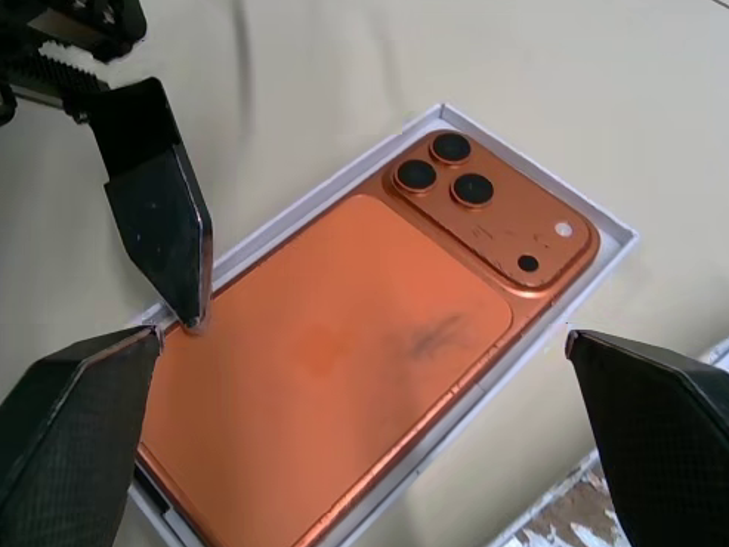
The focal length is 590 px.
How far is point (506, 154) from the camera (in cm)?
22.8
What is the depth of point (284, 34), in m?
0.275
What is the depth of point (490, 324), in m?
0.177
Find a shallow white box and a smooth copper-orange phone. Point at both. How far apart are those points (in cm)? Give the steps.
Shallow white box: at (605, 235), depth ≈ 21.6 cm
Smooth copper-orange phone: at (333, 373), depth ≈ 16.6 cm
Difference across the image ≈ 11.2 cm
Depth difference = 21.6 − 16.6 = 5.0 cm
Straight-line distance = √(difference across the image² + depth difference²) = √(11.2² + 5.0²) = 12.3 cm
